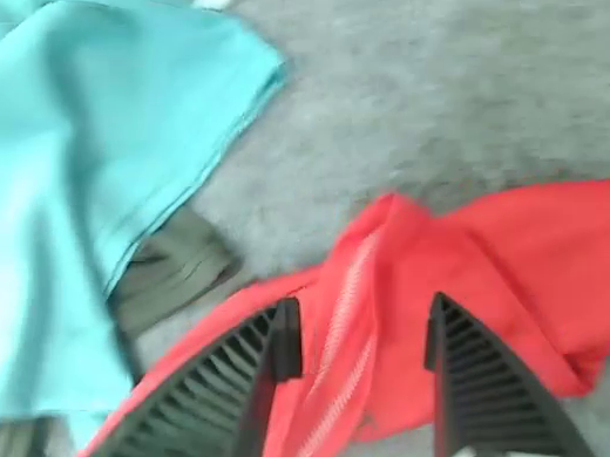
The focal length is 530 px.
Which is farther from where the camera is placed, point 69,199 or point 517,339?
point 69,199

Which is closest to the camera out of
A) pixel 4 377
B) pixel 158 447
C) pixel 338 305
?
pixel 158 447

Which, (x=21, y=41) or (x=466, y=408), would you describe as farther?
(x=21, y=41)

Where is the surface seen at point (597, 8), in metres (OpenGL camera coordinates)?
(0.157, 0.118, -0.278)

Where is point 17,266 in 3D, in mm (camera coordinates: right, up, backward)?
(-143, -19, -273)

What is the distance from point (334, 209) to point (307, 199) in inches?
0.64

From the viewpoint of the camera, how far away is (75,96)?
0.303 meters

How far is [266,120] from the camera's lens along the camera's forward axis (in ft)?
1.006

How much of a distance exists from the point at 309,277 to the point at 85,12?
6.97 inches

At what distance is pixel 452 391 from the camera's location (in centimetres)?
9.5

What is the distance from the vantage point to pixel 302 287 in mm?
270

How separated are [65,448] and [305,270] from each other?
174 mm

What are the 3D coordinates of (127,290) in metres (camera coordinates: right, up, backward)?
(-0.100, -0.035, -0.304)

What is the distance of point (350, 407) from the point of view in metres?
0.243

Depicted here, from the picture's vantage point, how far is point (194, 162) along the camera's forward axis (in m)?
0.307

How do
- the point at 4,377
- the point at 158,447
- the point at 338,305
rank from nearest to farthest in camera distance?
the point at 158,447 < the point at 338,305 < the point at 4,377

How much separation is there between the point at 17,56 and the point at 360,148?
0.178 metres

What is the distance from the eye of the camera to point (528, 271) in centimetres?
24.4

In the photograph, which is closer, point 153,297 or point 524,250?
point 524,250

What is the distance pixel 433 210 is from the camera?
0.285 m

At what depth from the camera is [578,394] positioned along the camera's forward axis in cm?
25.6

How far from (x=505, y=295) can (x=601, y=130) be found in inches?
4.28

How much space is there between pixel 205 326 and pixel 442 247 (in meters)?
0.130
